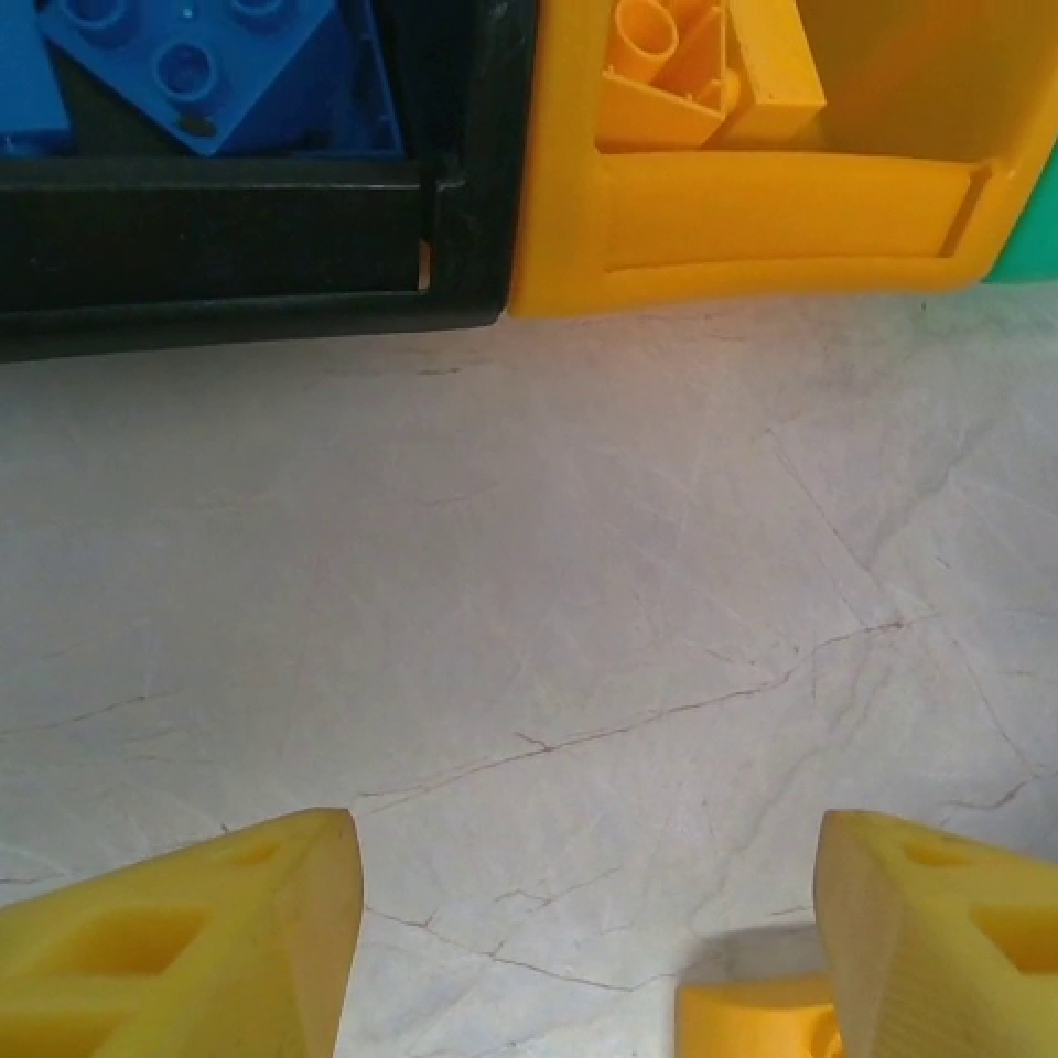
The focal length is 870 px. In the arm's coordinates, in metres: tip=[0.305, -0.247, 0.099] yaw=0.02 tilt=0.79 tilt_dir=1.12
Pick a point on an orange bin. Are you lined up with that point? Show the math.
Orange bin: at (907, 181)
Spot straight below the gripper: (412, 808)
Error right in the picture: about 0.083 m
Error up in the picture: about 0.122 m
Picture right, in the arm's axes = (cos(yaw), sin(yaw)) = (cos(0.02), sin(0.02)) = (1.000, 0.020)
Picture up, in the arm's axes = (-sin(yaw), cos(yaw)) = (-0.020, 1.000)
Move = error right * picture right + error up * picture up = 0.083 * (1.000, 0.020) + 0.122 * (-0.020, 1.000) = (0.081, 0.124) m
Goal = tip + move = (0.305, -0.247) + (0.081, 0.124) = (0.386, -0.123) m
Distance to move = sqrt(0.081^2 + 0.124^2) = 0.148 m
Lined up (within 0.02 m)? 0.148 >= 0.02, so no
